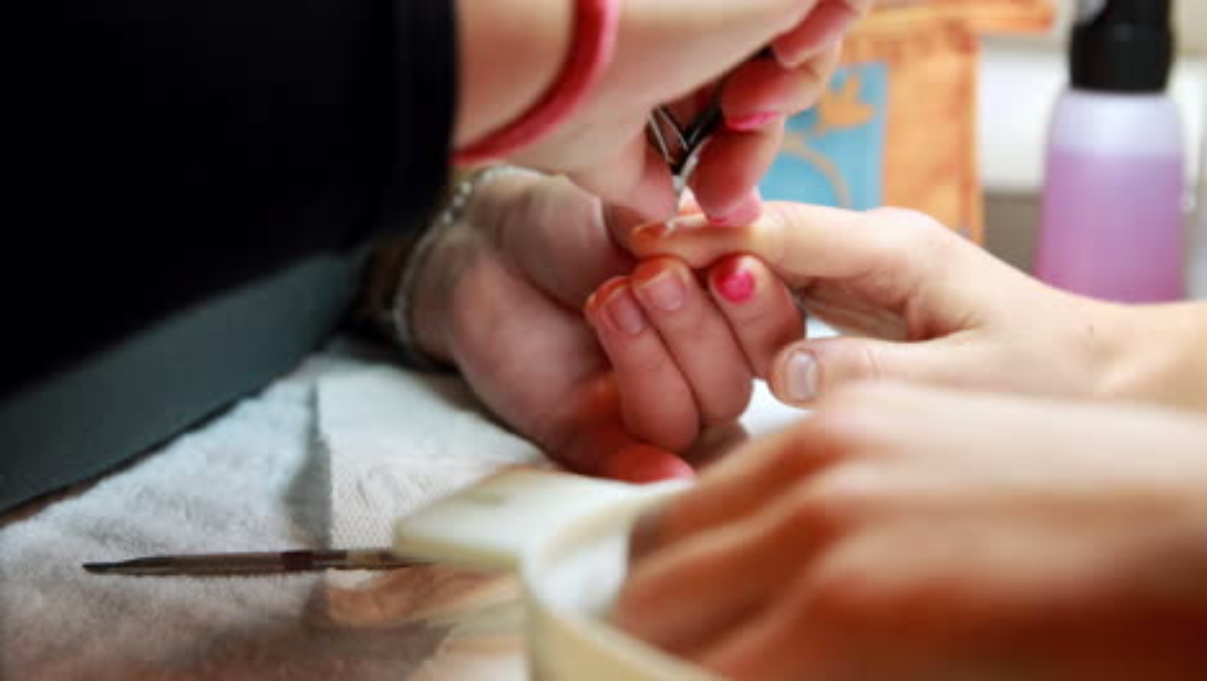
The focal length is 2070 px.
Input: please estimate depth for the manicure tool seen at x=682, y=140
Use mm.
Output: 541 mm or so.
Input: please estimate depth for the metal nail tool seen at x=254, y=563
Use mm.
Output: 490 mm or so.
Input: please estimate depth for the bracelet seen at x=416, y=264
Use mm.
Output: 672 mm or so.
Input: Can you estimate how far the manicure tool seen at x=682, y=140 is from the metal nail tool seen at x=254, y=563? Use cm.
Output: Roughly 15.6 cm in a straight line.
